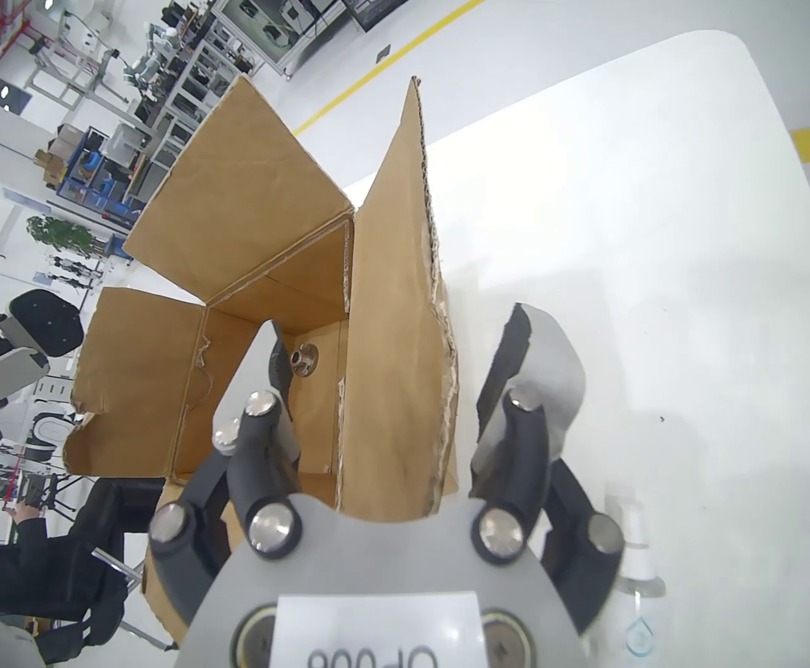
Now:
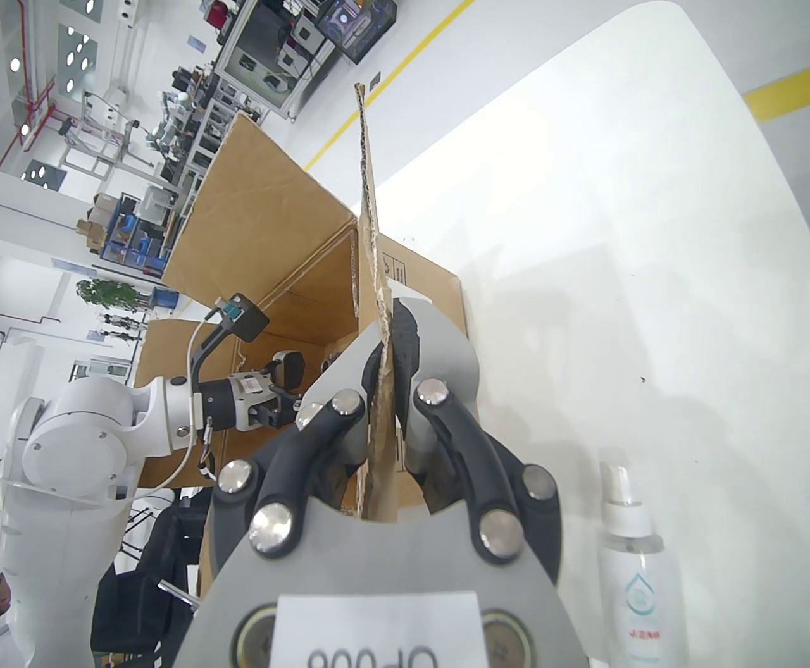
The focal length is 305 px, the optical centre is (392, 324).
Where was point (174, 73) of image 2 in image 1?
[165, 9]
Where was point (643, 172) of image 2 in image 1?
[688, 205]
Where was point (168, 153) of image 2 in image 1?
[146, 91]
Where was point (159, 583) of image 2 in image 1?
[93, 551]
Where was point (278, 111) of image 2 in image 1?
[273, 65]
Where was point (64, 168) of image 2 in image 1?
[29, 91]
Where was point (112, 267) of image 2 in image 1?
[69, 207]
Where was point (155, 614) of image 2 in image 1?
[87, 582]
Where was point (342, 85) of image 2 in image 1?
[347, 51]
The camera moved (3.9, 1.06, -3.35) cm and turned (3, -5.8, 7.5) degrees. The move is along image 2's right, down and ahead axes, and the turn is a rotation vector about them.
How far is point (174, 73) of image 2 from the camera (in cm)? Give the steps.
Match in image 1: (165, 9)
Lens distortion: too large to triangulate
Estimated depth ≈ 427.3 cm
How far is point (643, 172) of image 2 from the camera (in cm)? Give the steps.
Match in image 1: (688, 205)
Lens distortion: too large to triangulate
Estimated depth ≈ 24.8 cm
